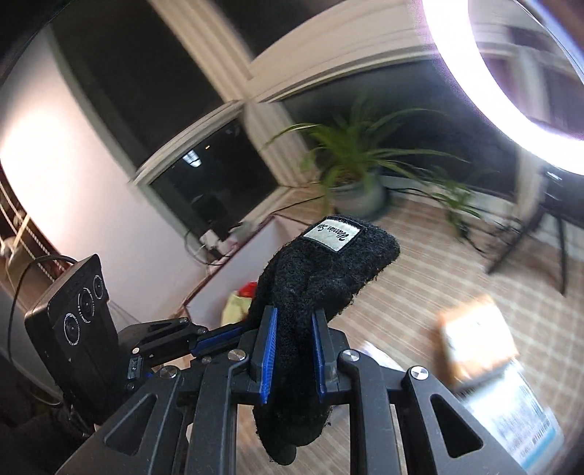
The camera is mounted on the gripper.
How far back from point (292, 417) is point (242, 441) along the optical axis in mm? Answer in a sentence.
Point (242, 441) is farther from the camera than point (292, 417) by 180 mm.
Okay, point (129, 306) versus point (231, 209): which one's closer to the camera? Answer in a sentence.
In this photo, of point (129, 306) and point (231, 209), the one closer to the camera is point (129, 306).
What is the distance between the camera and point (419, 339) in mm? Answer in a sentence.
The depth at point (419, 339) is 279 mm.
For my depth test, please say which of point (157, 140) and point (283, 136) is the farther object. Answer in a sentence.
Of the two, point (157, 140) and point (283, 136), the farther is point (283, 136).
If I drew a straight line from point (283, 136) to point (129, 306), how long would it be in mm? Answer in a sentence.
From point (283, 136) to point (129, 306) it is 737 mm.
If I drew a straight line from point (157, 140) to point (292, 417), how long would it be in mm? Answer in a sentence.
Taking depth into account, point (157, 140) and point (292, 417) are 727 mm apart.
